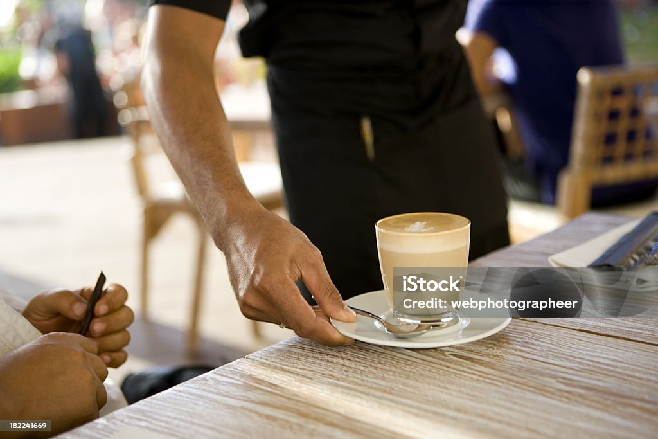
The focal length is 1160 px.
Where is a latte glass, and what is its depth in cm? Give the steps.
Pixel: (422, 252)
Opposite edges: (413, 321), (429, 212)
Span in pixels = √((429 - 413)² + (321 - 212)²) = 110 px
Real span ≈ 9.7 cm
Distance = focal length × real span / span in pixels = 1160 × 9.7 / 110 = 102.3 cm
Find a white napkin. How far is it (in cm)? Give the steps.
Pixel: (590, 248)
Opposite edges: (552, 266), (640, 220)
Span in pixels = √((640 - 552)² + (266 - 220)²) = 99 px
Real span ≈ 10.1 cm
Distance = focal length × real span / span in pixels = 1160 × 10.1 / 99 = 118.3 cm
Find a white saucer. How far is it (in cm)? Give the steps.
Pixel: (419, 342)
Opposite edges: (332, 320), (502, 329)
Span in pixels = √((502 - 332)² + (329 - 320)²) = 170 px
Real span ≈ 14.6 cm
Distance = focal length × real span / span in pixels = 1160 × 14.6 / 170 = 99.6 cm
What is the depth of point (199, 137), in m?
1.22
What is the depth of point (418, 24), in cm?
143.1
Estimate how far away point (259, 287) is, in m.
1.03
